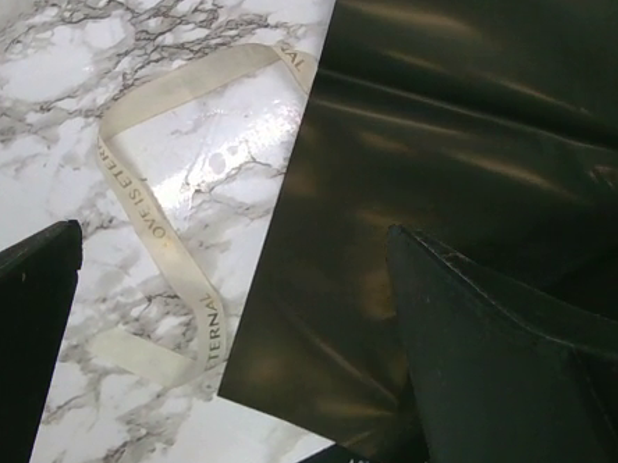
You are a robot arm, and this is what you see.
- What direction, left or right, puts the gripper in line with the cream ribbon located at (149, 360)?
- Left, that's it.
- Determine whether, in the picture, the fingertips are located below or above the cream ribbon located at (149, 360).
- In the picture, the fingertips are above the cream ribbon located at (149, 360).
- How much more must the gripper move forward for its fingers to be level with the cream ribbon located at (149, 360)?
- 2.7 inches more.
